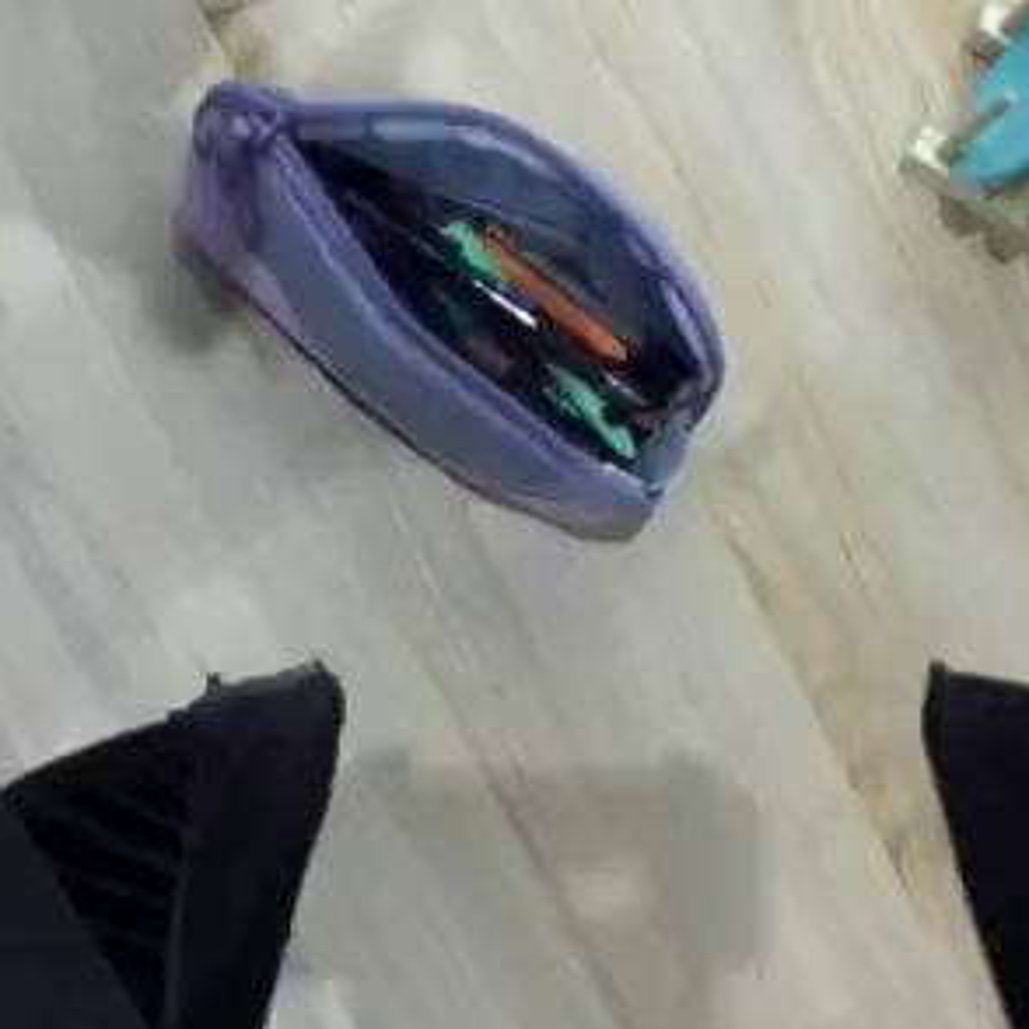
[INFO] required jaw opening for the bag: 118 millimeters.
[INFO] camera range to the bag: 494 millimeters.
[INFO] physical length of the bag: 207 millimeters.
